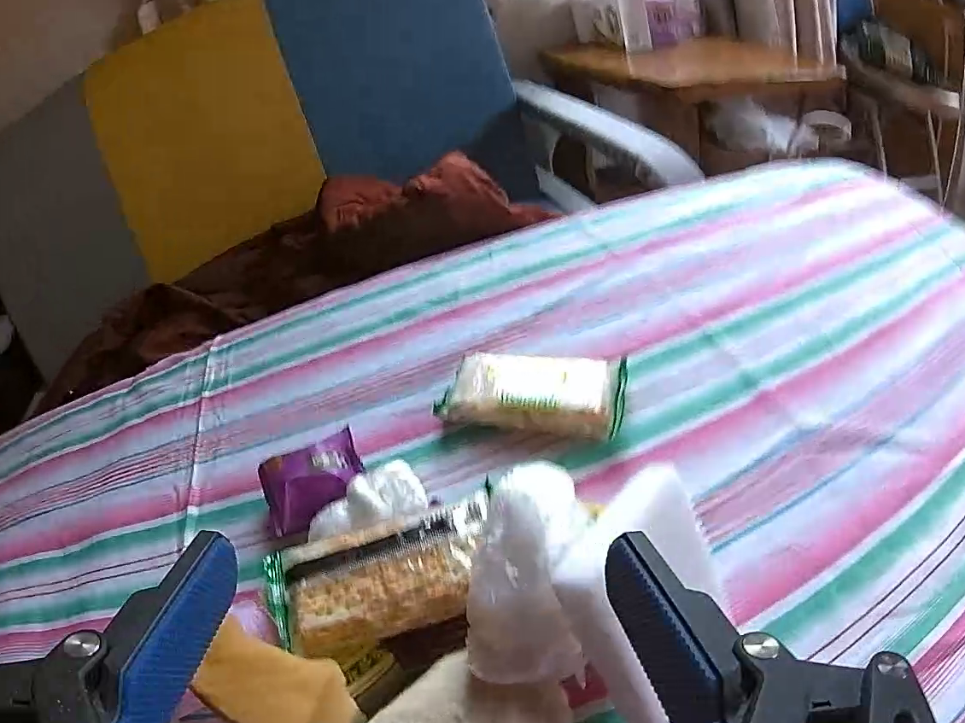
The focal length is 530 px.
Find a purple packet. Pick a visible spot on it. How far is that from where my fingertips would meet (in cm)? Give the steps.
Where the fingertips would meet: at (423, 531), depth ≈ 12.9 cm
Purple packet: at (310, 480), depth ≈ 27.1 cm
Forward = object depth - fingertip depth = 27.1 - 12.9 = 14.2 cm
Right of the fingertips ≈ -5.9 cm
Down from the fingertips ≈ 1.3 cm
Distance = √(forward² + right² + down²) = √(14.2² + (-5.9)² + 1.3²) = 15.4 cm
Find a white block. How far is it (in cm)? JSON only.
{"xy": [659, 512], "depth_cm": 15.1}
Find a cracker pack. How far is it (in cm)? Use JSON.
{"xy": [380, 581], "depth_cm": 19.2}
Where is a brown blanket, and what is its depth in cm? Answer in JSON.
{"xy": [345, 228], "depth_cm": 60.5}
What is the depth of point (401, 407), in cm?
33.3
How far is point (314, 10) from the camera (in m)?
0.726
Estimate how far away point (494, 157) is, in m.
0.878
